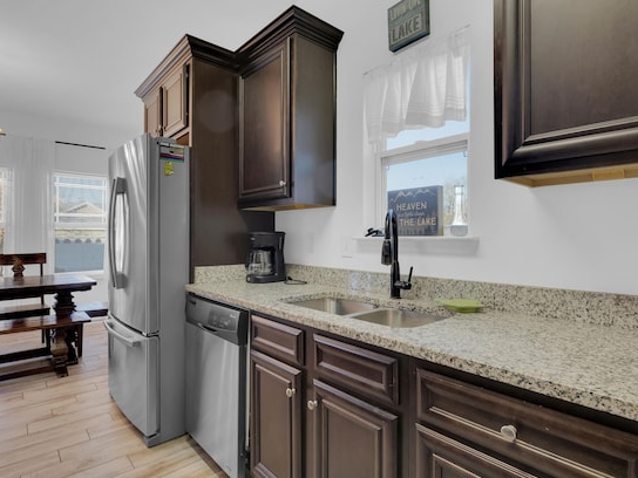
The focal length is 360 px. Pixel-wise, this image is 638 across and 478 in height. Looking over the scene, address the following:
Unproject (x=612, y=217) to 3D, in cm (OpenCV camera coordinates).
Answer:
(97, -7, 122)

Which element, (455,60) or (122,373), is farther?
(122,373)

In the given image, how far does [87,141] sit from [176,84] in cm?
357

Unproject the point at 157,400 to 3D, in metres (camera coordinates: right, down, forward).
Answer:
(-0.93, 0.93, 2.08)

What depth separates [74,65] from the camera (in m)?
3.32

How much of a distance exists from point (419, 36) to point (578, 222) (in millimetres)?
1140

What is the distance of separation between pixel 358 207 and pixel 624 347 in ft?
4.52

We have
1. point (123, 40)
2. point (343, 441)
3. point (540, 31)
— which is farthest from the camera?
point (123, 40)

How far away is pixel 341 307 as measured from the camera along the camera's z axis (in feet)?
6.36

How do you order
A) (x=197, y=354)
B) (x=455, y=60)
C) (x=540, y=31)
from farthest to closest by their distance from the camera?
1. (x=197, y=354)
2. (x=455, y=60)
3. (x=540, y=31)

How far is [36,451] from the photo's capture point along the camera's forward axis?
2.01m

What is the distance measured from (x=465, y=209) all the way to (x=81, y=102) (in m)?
4.55

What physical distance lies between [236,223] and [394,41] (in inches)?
57.3

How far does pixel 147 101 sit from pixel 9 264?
2234 mm

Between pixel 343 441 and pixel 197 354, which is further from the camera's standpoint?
pixel 197 354

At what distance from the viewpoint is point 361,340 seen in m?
1.14

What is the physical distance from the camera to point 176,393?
2.15 m

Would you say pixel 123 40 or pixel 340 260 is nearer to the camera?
pixel 340 260

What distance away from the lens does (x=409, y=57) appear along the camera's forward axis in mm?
1836

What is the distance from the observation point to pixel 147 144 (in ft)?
6.65

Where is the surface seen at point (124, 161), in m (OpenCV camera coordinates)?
(-1.21, -0.48, 2.24)

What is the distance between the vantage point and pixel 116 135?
538 cm

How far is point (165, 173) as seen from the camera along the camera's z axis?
2.10 m
